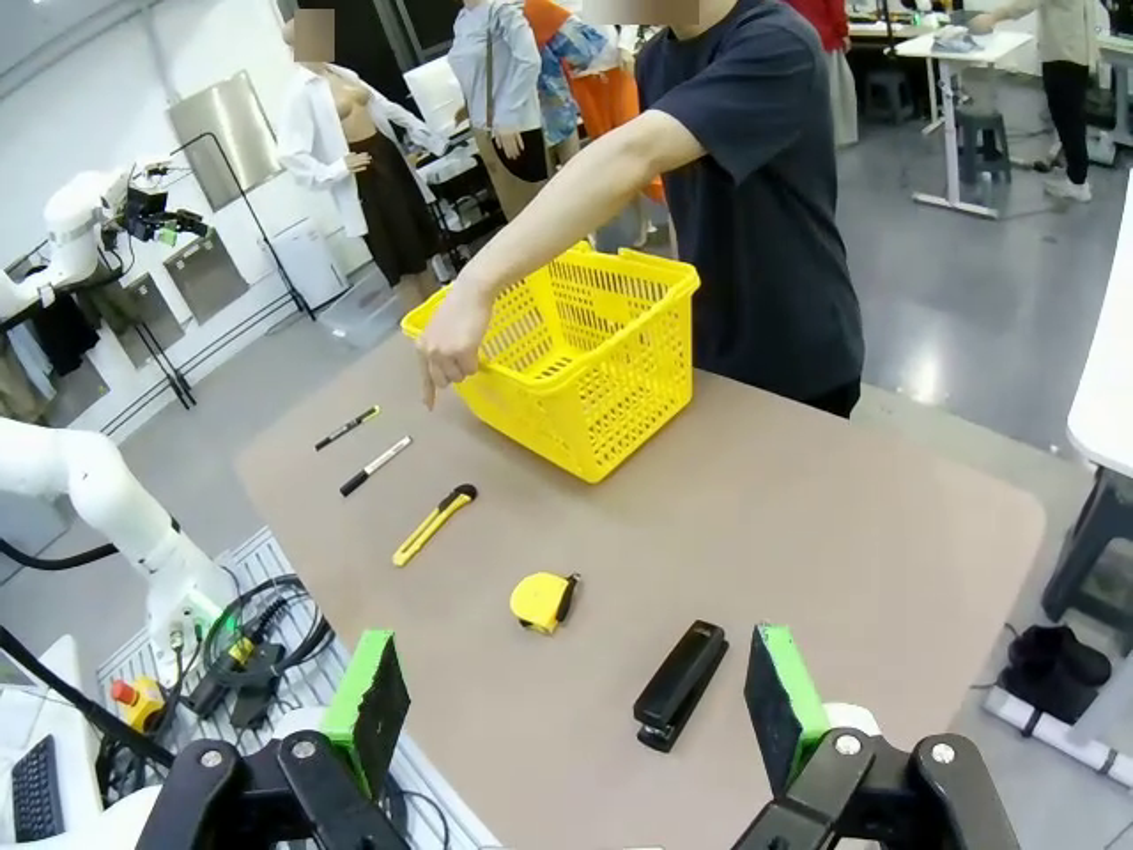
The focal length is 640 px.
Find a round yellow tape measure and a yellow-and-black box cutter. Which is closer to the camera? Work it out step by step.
Round yellow tape measure: at (539, 601), depth ~ 64.6 cm
Yellow-and-black box cutter: at (434, 525), depth ~ 80.5 cm
Depths: 64.6 < 80.5
Closer: round yellow tape measure
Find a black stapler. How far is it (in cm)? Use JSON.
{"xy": [680, 680], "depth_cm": 50.9}
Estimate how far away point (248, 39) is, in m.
3.41
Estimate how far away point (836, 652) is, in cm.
52.3
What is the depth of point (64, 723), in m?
0.82
